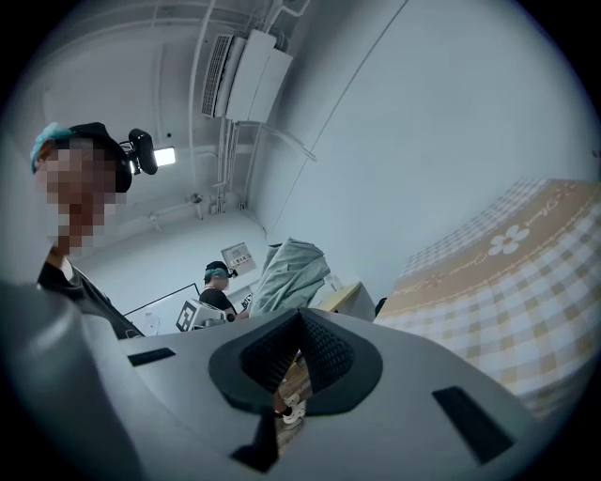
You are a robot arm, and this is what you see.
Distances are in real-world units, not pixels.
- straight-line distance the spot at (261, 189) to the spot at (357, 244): 1.80 meters.
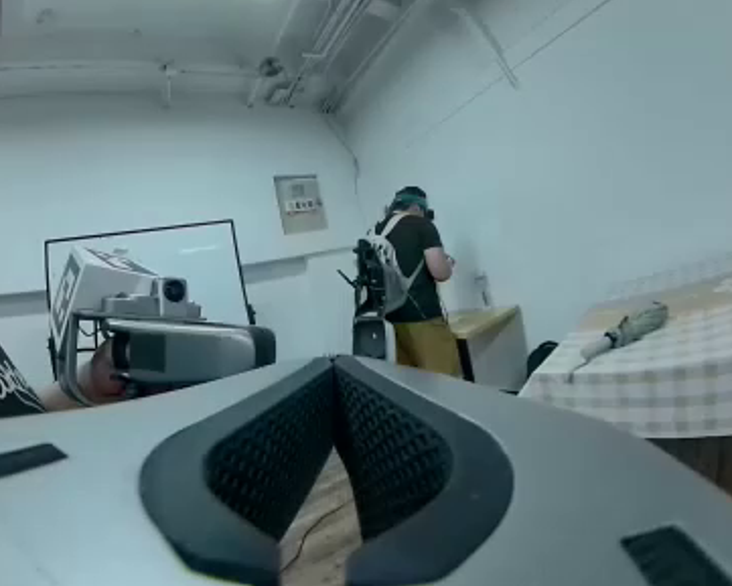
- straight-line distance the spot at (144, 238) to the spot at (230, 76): 1.60 meters.
